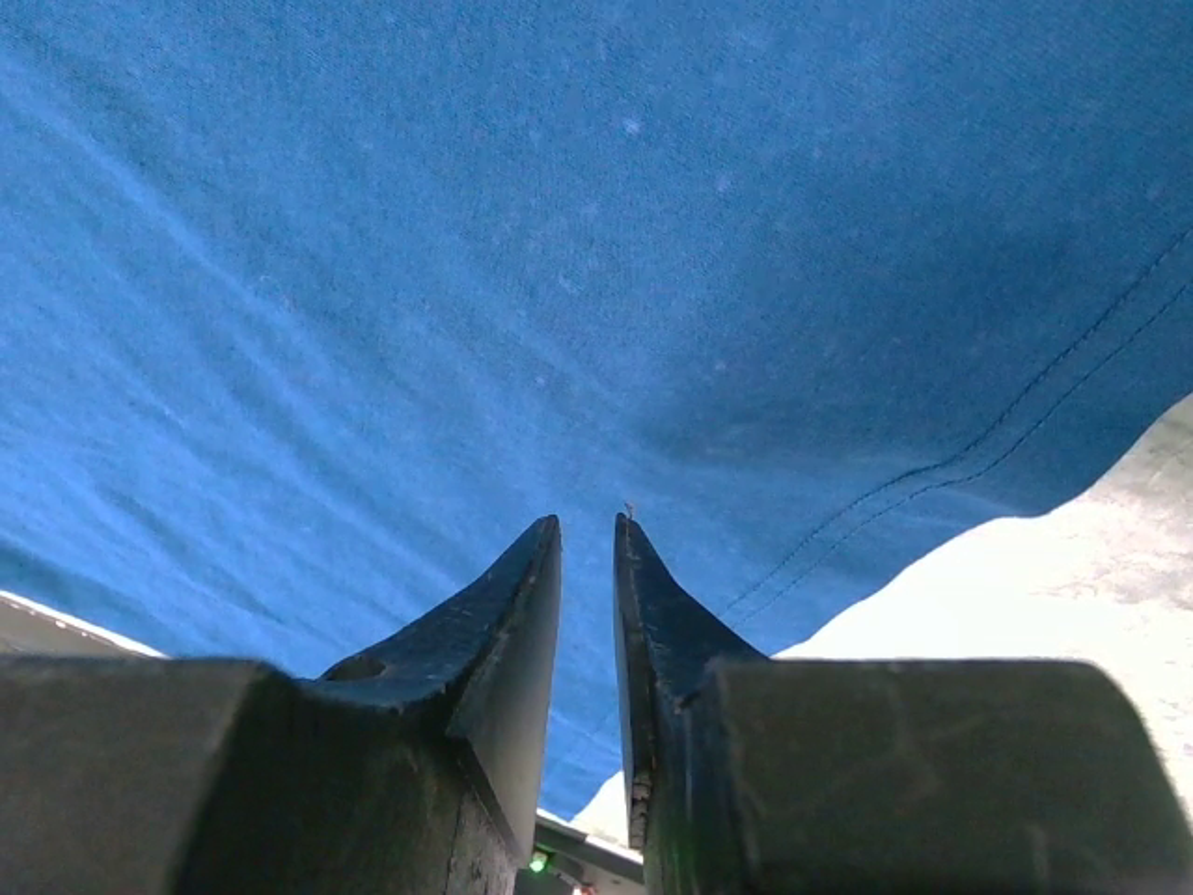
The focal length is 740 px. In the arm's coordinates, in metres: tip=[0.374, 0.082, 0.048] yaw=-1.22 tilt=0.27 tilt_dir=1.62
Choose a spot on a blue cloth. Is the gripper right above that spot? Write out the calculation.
Blue cloth: pixel (379, 284)
Spot straight below the gripper: (626, 424)
Offset right in the picture ≈ -0.056 m
Offset up in the picture ≈ 0.030 m
Picture right, in the arm's axes = (cos(yaw), sin(yaw)) = (cos(-1.22), sin(-1.22)) = (0.344, -0.939)
Picture up, in the arm's axes = (-sin(yaw), cos(yaw)) = (0.939, 0.344)
Move = offset right × picture right + offset up × picture up = -0.056 × (0.344, -0.939) + 0.030 × (0.939, 0.344) = (0.009, 0.063) m
Goal = tip + move = (0.374, 0.082) + (0.009, 0.063) = (0.383, 0.145) m
Length of the move = √(0.009² + 0.063²) = 0.064 m
Lined up (within 0.02 m)? 0.064 ≥ 0.02, so no
